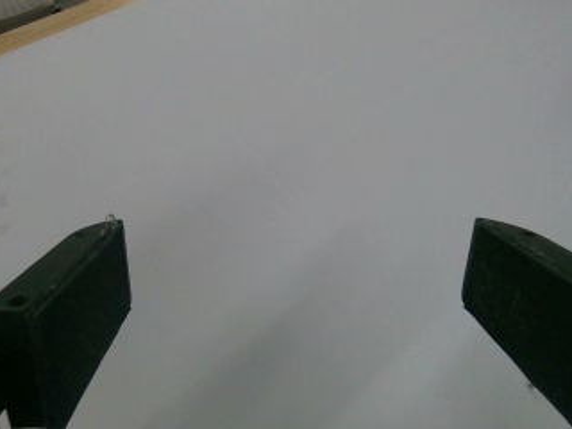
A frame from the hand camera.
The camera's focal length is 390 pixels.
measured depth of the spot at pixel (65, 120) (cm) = 24.4
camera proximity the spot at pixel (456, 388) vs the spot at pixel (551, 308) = spot at pixel (551, 308)
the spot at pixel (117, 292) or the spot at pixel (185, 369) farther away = spot at pixel (185, 369)
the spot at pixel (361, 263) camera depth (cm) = 17.7
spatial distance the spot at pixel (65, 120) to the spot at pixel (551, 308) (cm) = 26.9
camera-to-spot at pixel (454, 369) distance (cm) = 15.0
